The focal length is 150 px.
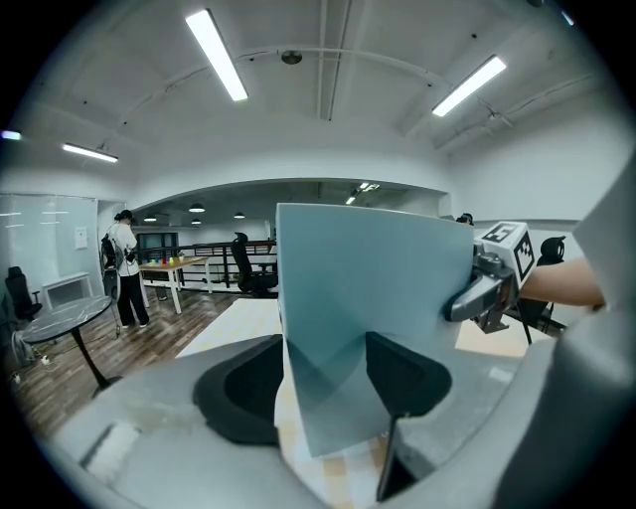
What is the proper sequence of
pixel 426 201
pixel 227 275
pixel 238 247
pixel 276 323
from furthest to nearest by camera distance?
1. pixel 426 201
2. pixel 227 275
3. pixel 238 247
4. pixel 276 323

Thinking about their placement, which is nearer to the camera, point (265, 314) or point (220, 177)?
point (265, 314)

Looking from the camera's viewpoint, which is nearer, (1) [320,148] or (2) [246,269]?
(2) [246,269]

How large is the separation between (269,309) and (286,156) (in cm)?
272.8

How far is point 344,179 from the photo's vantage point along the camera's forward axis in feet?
8.183

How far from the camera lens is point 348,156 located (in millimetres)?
2394

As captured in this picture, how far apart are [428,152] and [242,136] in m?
3.788

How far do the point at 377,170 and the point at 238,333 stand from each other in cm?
305.7

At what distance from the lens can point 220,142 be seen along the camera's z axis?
217.5 centimetres

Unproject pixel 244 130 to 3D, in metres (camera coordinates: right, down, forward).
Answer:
(-1.513, -2.494, 2.167)

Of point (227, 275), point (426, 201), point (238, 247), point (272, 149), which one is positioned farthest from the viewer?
point (426, 201)

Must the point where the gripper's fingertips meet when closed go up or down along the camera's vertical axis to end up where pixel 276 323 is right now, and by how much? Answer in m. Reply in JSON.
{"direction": "down", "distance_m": 0.177}

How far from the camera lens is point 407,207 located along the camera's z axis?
4.338m

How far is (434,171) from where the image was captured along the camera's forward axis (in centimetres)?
246.5

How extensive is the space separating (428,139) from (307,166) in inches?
108.54

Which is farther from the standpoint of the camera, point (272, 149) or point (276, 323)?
point (272, 149)

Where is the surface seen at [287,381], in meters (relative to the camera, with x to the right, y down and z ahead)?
(-0.077, 0.262, 0.267)

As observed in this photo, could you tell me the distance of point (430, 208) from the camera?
11.004 feet

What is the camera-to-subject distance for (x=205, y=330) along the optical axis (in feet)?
1.350

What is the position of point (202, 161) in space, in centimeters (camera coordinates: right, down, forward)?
(-245.4, -199.3, 222.3)

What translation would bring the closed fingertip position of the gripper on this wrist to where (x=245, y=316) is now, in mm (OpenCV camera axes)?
(-315, 173, 427)

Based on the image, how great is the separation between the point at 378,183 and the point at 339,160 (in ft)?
2.768

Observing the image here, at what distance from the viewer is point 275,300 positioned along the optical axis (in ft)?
2.300

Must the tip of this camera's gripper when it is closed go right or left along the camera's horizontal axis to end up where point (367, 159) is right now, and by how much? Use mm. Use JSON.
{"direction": "right", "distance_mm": 799}

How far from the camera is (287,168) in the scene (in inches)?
93.66

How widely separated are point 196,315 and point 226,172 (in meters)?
2.537

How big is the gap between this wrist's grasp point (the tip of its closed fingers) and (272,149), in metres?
3.143
